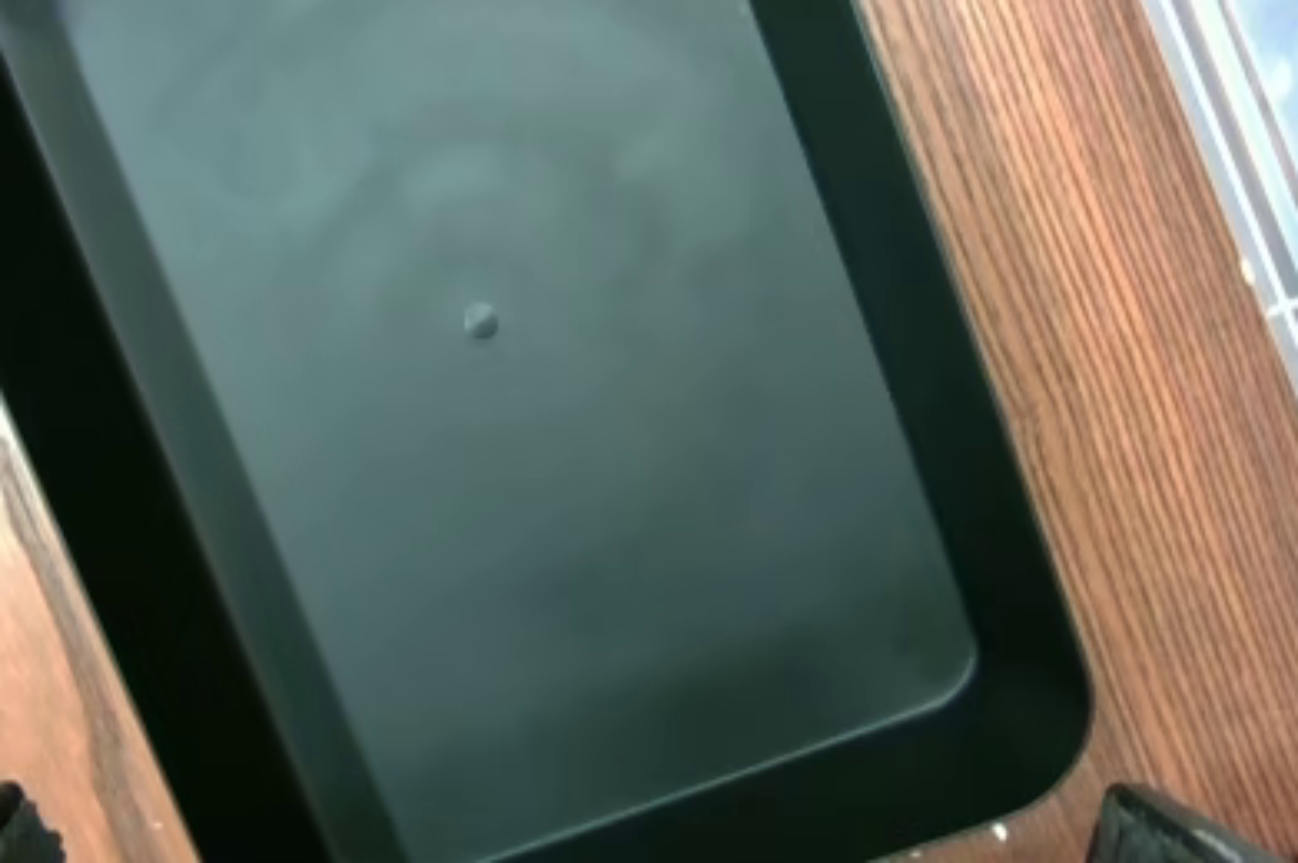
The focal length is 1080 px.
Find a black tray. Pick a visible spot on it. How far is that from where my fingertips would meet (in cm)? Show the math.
Where the fingertips would meet: at (563, 841), depth ≈ 9.5 cm
Black tray: at (473, 323), depth ≈ 25.6 cm
Ahead = object depth − fingertip depth = 25.6 − 9.5 = 16.1 cm
Right of the fingertips ≈ -2.3 cm
Down from the fingertips ≈ -6.6 cm
Straight-line distance = √(ahead² + right² + down²) = √(16.1² + (-2.3)² + (-6.6)²) = 17.6 cm
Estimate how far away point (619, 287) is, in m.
0.253
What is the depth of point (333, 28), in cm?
25.0
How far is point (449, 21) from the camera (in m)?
0.249
